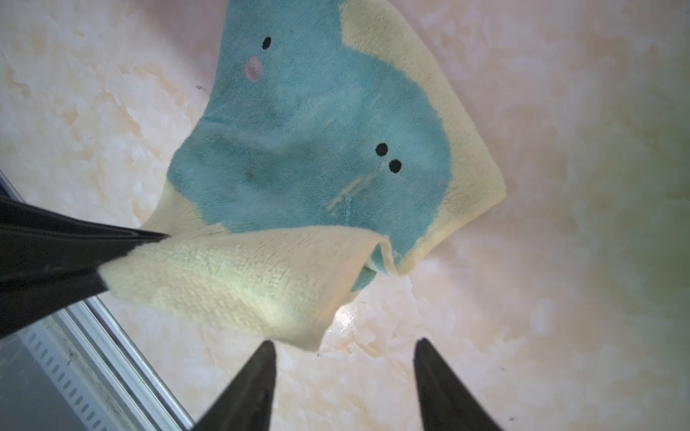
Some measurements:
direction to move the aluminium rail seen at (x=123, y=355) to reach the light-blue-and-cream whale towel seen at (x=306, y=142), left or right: right
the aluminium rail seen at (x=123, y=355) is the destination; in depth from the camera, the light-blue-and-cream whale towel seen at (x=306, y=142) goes farther
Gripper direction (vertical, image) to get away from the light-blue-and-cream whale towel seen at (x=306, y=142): down.
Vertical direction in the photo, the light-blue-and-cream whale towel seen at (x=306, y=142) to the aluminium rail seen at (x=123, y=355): down.
